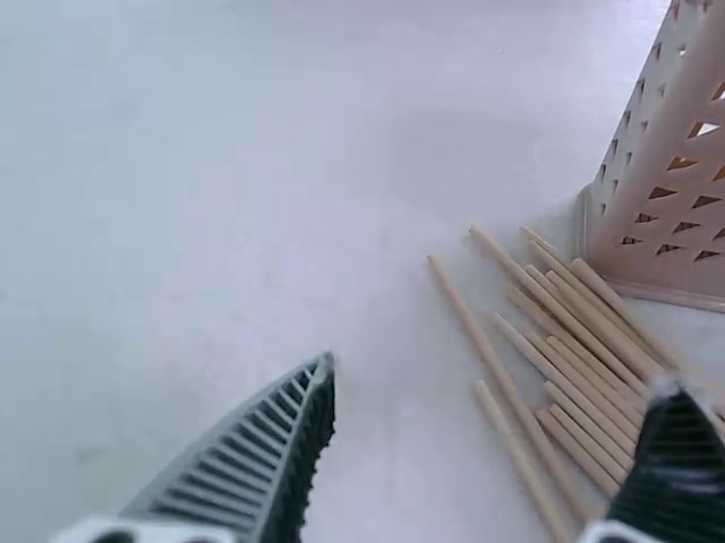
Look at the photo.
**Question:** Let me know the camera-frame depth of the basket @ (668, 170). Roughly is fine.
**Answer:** 182 mm

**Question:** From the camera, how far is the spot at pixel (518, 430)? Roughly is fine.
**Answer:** 200 mm

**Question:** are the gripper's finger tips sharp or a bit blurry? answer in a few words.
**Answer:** a bit blurry

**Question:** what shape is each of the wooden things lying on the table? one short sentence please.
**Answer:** each one is a long, thin, straight stick.

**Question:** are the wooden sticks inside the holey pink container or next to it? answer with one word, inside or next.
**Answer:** next

